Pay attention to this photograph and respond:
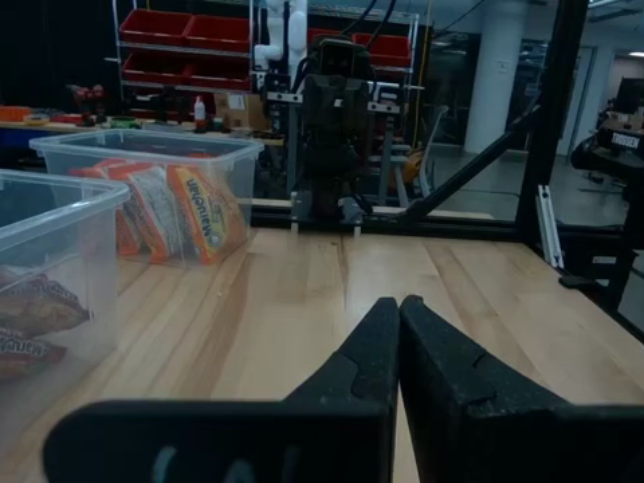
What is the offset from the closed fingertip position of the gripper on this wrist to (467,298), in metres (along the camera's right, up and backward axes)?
(0.167, -0.053, -0.438)

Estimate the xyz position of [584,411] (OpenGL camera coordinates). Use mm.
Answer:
(22, -14, -34)

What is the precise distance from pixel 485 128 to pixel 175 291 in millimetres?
5722

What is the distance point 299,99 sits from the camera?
581 mm

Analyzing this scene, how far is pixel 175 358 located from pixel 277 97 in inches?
14.38

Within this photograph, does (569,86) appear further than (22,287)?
Yes

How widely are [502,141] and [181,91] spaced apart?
3.231m

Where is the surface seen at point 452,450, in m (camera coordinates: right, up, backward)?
(0.019, -0.031, -0.062)

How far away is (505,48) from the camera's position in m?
5.265

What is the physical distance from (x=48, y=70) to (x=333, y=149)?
13.567ft

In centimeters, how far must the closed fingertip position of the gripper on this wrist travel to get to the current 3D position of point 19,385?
31.4

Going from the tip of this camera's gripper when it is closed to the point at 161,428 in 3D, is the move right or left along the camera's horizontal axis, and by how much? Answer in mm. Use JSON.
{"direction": "left", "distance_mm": 34}

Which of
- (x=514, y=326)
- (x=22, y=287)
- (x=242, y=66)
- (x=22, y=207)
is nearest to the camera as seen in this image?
(x=22, y=287)

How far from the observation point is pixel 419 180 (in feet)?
10.021

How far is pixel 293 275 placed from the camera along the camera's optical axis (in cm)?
58.3

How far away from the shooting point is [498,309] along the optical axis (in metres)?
0.521

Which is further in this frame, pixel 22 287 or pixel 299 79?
pixel 299 79

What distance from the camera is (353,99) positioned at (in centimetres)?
55.4

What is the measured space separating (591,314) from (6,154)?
3.307 metres

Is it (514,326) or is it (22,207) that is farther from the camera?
(514,326)

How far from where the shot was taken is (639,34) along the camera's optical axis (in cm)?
479.1

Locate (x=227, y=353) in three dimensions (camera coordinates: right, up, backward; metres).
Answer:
(-0.087, -0.104, -0.414)

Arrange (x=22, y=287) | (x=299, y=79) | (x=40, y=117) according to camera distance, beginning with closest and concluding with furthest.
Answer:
(x=22, y=287) < (x=299, y=79) < (x=40, y=117)

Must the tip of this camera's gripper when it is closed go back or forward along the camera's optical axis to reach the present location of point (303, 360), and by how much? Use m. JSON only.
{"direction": "forward", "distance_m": 0.300}

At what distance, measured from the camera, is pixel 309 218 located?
2.489 feet

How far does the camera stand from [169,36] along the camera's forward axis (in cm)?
417.7

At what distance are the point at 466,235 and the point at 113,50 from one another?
4.173 meters
